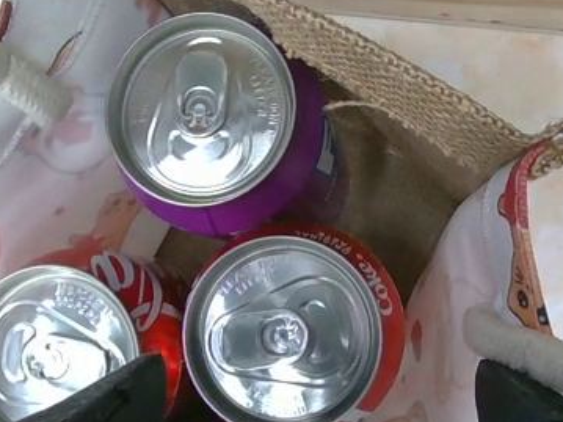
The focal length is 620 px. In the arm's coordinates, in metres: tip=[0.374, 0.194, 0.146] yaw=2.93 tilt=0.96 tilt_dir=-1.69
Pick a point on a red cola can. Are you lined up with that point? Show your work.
Red cola can: at (294, 319)
Where the gripper would land if it went straight down: (329, 366)
Gap right in the picture ≈ -0.009 m
Gap up in the picture ≈ 0.012 m
Picture right, in the arm's axes = (cos(yaw), sin(yaw)) = (cos(2.93), sin(2.93)) = (-0.978, 0.210)
Picture up, in the arm's axes = (-sin(yaw), cos(yaw)) = (-0.210, -0.978)
Move = gap right · picture right + gap up · picture up = -0.009 · (-0.978, 0.210) + 0.012 · (-0.210, -0.978) = (0.006, -0.014) m
Target = tip + move = (0.374, 0.194) + (0.006, -0.014) = (0.380, 0.180) m
Length of the move = √(0.006² + (-0.014)²) = 0.015 m
Lined up (within 0.02 m)? 0.015 < 0.02, so yes
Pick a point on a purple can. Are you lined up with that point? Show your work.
Purple can: at (220, 132)
Where the gripper would land if it went straight down: (329, 366)
Gap right in the picture ≈ -0.030 m
Gap up in the picture ≈ 0.063 m
Picture right, in the arm's axes = (cos(yaw), sin(yaw)) = (cos(2.93), sin(2.93)) = (-0.978, 0.210)
Picture up, in the arm's axes = (-sin(yaw), cos(yaw)) = (-0.210, -0.978)
Move = gap right · picture right + gap up · picture up = -0.030 · (-0.978, 0.210) + 0.063 · (-0.210, -0.978) = (0.016, -0.068) m
Target = tip + move = (0.374, 0.194) + (0.016, -0.068) = (0.390, 0.126) m
Length of the move = √(0.016² + (-0.068)²) = 0.070 m
Lined up (within 0.02 m)? 0.070 ≥ 0.02, so no
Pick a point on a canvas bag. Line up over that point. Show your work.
Canvas bag: at (14, 187)
Where the gripper would land if it went straight down: (329, 366)
Gap right in the picture ≈ -0.091 m
Gap up in the picture ≈ 0.050 m
Picture right, in the arm's axes = (cos(yaw), sin(yaw)) = (cos(2.93), sin(2.93)) = (-0.978, 0.210)
Picture up, in the arm's axes = (-sin(yaw), cos(yaw)) = (-0.210, -0.978)
Move = gap right · picture right + gap up · picture up = -0.091 · (-0.978, 0.210) + 0.050 · (-0.210, -0.978) = (0.078, -0.068) m
Target = tip + move = (0.374, 0.194) + (0.078, -0.068) = (0.452, 0.126) m
Length of the move = √(0.078² + (-0.068)²) = 0.103 m
Lined up before moving (within 0.02 m)? 0.103 ≥ 0.02, so no
